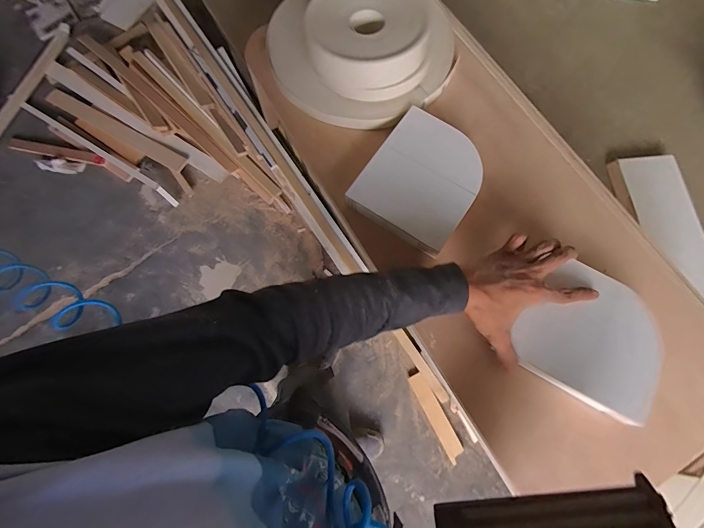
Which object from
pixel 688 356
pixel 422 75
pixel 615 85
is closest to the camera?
pixel 688 356

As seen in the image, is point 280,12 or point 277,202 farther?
point 277,202

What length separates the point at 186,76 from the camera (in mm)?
1518

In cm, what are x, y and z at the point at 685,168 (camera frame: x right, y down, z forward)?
(63.8, -18.2, 72.1)

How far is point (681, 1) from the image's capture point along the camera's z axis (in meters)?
0.834

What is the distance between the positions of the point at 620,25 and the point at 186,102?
4.750 feet

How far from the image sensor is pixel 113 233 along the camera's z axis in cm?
150.8

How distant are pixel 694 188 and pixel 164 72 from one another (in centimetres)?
177.3

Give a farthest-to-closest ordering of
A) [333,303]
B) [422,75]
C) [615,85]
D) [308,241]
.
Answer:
[308,241] > [615,85] > [422,75] > [333,303]

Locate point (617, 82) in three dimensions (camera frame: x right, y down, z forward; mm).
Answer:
(561, -383, 797)

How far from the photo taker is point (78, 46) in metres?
1.636

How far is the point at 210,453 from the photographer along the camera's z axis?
277 mm

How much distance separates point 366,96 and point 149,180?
1324 mm

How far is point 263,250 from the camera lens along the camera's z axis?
61.08 inches

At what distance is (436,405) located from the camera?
1334 millimetres

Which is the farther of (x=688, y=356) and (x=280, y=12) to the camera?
(x=280, y=12)

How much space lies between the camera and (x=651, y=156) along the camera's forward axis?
0.712 metres

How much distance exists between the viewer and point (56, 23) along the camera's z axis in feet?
5.533

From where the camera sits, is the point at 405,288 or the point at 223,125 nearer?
the point at 405,288

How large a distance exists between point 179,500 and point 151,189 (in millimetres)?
1578

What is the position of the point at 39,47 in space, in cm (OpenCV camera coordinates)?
(-133.7, -92.9, 161.7)

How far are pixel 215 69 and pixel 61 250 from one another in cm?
92.2

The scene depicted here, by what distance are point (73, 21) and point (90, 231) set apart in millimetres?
1018
